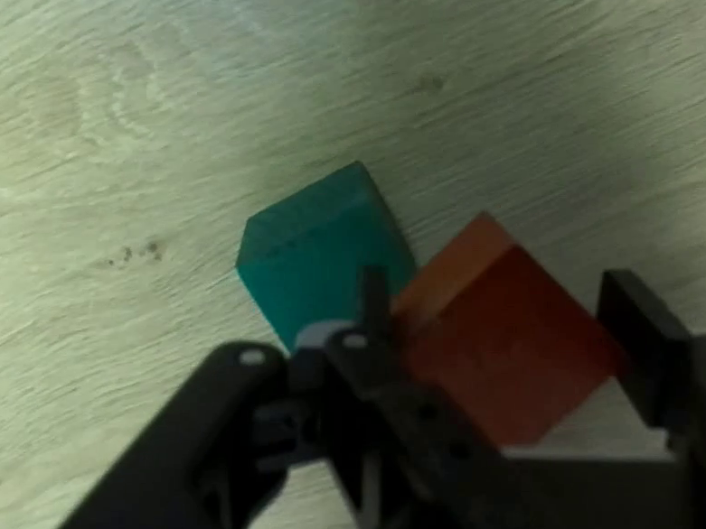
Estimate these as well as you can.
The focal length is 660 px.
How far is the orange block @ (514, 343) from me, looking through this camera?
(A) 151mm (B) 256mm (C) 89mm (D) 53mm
(A)

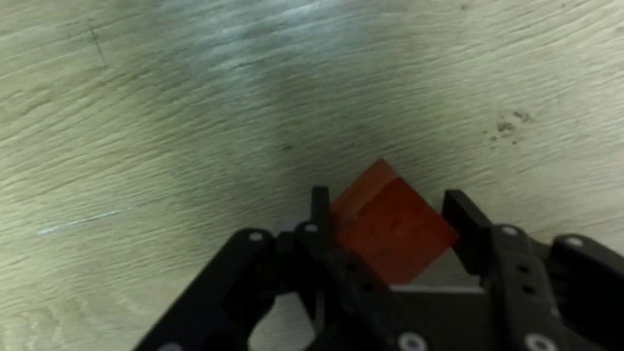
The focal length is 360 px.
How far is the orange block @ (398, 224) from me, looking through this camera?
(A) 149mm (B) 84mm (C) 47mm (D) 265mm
(A)

